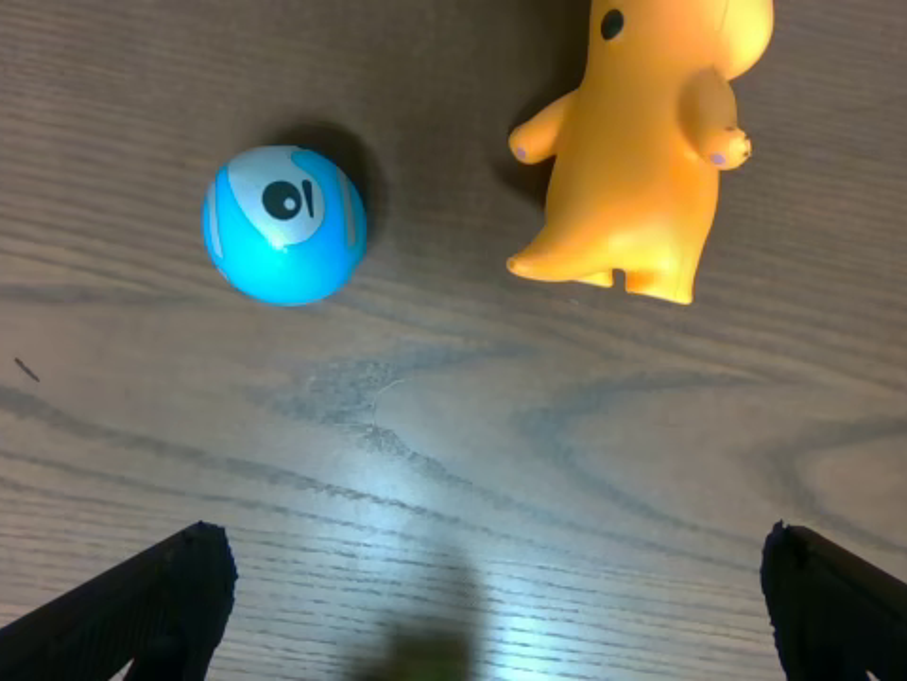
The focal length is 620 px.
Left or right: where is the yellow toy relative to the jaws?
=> right
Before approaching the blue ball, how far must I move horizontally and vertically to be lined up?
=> 0.069 meters left / 0.021 meters up
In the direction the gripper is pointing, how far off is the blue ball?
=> 0.132 meters
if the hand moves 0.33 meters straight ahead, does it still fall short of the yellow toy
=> no
